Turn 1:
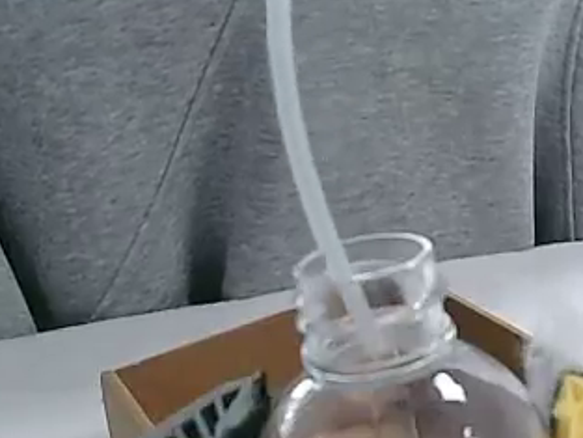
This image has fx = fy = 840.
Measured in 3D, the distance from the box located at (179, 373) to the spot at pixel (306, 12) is 21 centimetres.
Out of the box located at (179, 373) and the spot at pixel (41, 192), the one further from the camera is the spot at pixel (41, 192).
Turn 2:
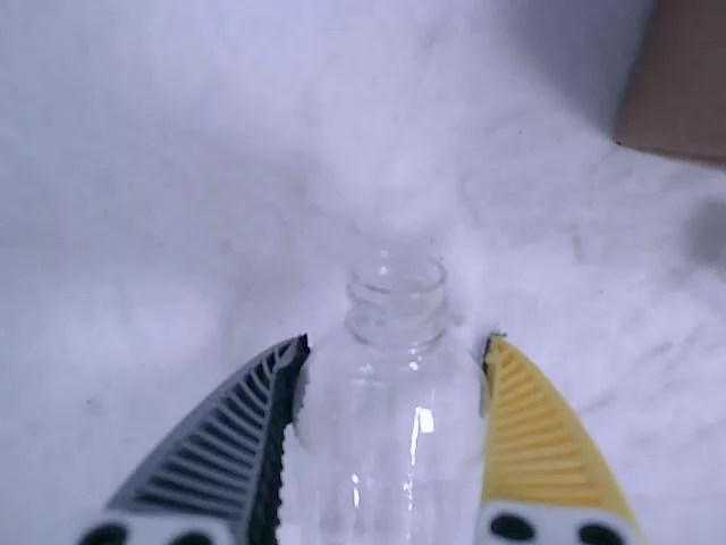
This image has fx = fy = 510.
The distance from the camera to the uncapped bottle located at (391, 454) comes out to 11 centimetres.
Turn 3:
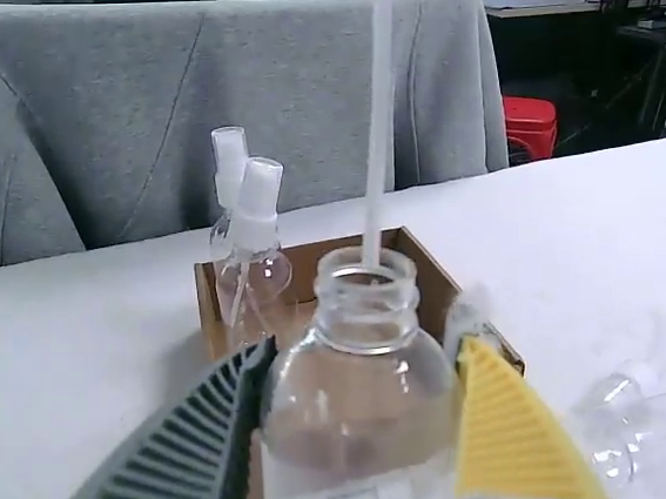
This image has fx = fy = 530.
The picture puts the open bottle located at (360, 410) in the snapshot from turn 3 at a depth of 11 centimetres.
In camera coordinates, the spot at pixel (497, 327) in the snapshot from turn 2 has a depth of 15 centimetres.
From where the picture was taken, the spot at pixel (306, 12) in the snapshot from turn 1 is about 46 centimetres away.
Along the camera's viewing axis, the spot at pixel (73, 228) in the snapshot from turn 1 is 50 centimetres out.
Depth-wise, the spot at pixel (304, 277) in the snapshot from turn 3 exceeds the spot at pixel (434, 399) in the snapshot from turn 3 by 28 centimetres.
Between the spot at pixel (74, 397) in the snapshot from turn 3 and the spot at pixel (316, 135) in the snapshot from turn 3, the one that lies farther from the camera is the spot at pixel (316, 135) in the snapshot from turn 3.
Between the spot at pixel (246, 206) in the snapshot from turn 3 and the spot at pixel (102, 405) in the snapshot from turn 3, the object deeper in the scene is the spot at pixel (102, 405) in the snapshot from turn 3.
